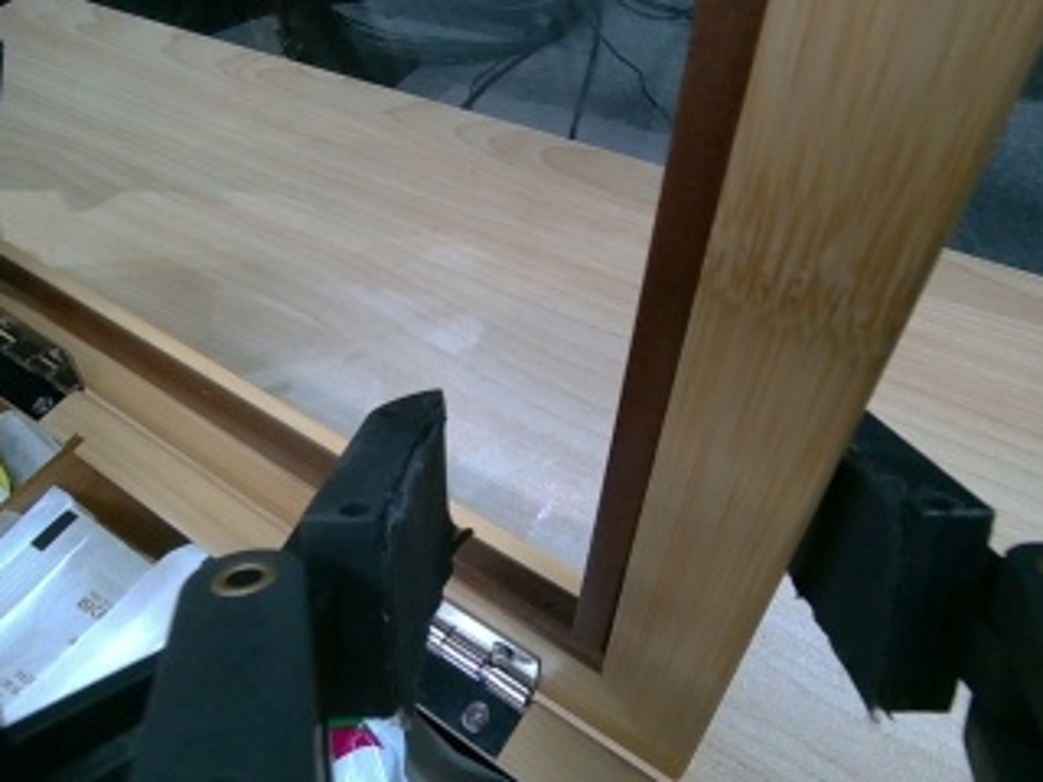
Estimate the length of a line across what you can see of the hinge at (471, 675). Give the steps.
Real span ≈ 1.8 cm
Opposite edges: (443, 721), (497, 636)
Span in pixels = sqrt((497 - 443)^2 + (721 - 636)^2) = 101 px
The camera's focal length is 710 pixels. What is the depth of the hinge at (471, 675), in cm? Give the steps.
Distance from the camera = focal length * real span / span in pixels = 710 * 1.8 / 101 = 12.7 cm
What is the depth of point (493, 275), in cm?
28.6
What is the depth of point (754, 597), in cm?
7.1
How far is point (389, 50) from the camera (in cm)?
154.9
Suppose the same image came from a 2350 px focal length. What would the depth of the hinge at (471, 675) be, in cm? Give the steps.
Distance from the camera = focal length * real span / span in pixels = 2350 * 1.8 / 101 = 41.9 cm
